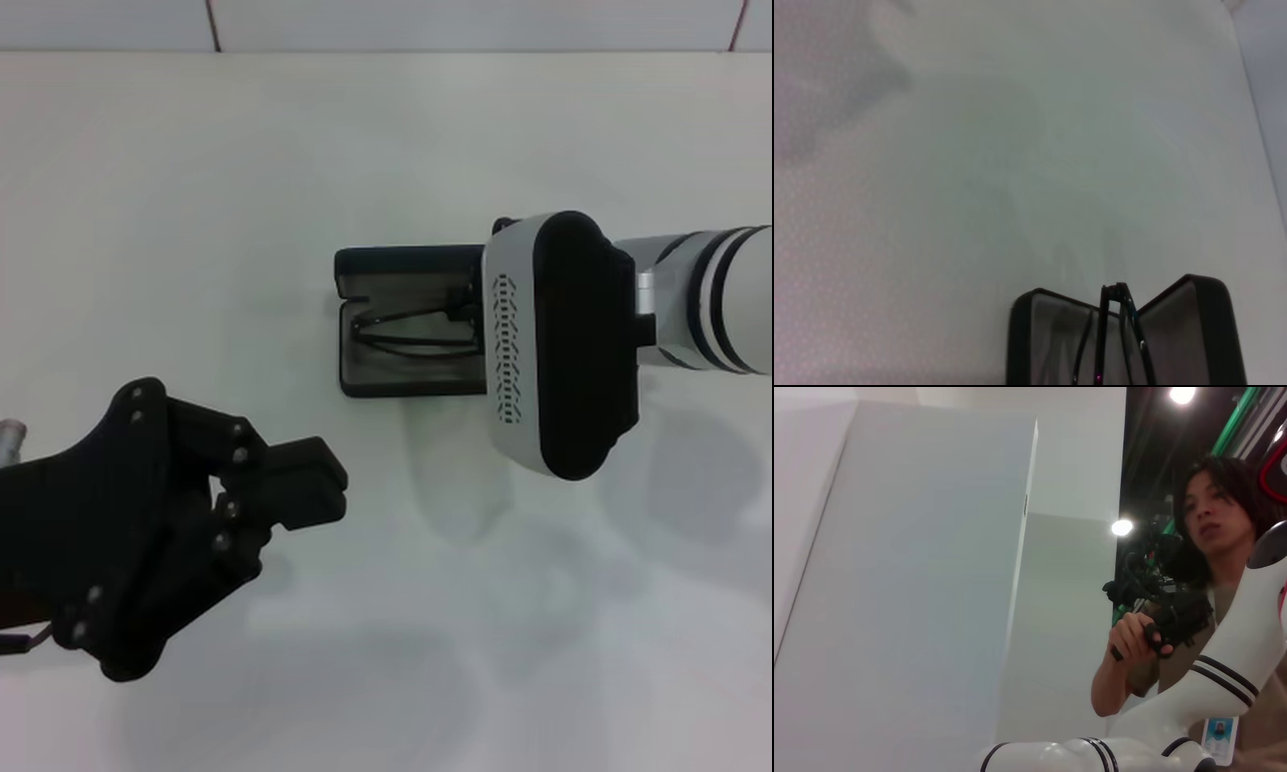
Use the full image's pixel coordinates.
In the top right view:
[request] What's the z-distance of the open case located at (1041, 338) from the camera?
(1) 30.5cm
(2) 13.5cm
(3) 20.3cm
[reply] 3
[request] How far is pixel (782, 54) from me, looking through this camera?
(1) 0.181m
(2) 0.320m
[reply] 1
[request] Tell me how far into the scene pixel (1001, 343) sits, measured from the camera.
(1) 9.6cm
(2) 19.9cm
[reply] 2
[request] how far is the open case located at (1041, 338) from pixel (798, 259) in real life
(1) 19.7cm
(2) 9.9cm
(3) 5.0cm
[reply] 2
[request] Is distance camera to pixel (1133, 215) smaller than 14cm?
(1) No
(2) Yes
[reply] 1
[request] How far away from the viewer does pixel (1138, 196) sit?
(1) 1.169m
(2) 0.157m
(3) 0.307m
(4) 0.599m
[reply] 3
